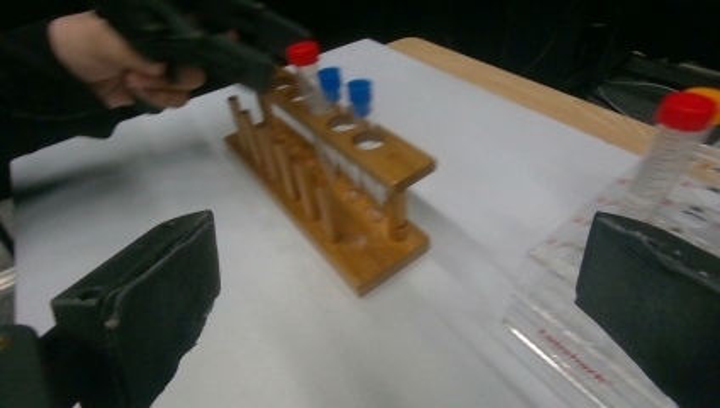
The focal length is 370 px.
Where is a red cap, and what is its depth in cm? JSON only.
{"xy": [686, 111], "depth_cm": 17.2}
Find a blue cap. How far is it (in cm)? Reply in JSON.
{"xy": [328, 73], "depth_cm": 24.2}
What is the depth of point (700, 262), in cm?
6.3
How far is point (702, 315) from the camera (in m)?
0.06
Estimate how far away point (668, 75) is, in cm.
167.0
